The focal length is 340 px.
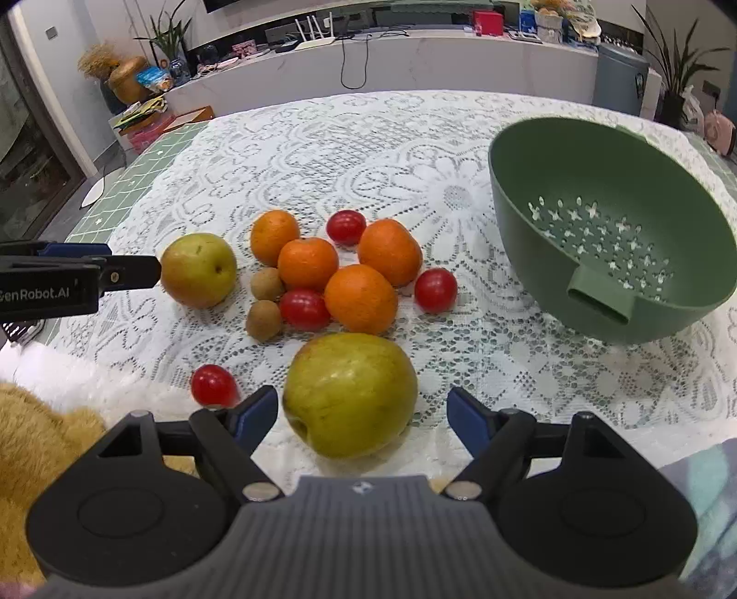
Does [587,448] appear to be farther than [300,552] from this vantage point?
Yes

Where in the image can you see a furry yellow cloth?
(32, 438)

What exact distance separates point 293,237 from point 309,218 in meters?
0.060

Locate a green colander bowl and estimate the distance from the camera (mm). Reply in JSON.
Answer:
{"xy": [613, 221], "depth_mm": 250}

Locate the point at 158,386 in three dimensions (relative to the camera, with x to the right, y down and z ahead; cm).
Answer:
(-16.2, 6.0, 23.4)

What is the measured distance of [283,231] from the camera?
0.261m

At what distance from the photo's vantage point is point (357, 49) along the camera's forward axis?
131.4 centimetres

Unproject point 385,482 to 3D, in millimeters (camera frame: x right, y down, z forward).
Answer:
(4, 30, 55)

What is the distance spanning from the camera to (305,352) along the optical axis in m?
0.170

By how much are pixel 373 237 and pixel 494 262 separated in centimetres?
9.7

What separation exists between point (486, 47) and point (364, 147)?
1415 mm

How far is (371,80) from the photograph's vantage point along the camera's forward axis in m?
1.449

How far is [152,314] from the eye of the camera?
281 mm

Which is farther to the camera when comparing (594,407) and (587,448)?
(594,407)

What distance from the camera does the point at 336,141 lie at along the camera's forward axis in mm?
403

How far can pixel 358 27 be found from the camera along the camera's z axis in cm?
139.0

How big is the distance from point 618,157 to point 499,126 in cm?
19.9

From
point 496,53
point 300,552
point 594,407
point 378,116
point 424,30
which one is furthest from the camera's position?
point 424,30

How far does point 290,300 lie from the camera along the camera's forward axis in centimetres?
23.0
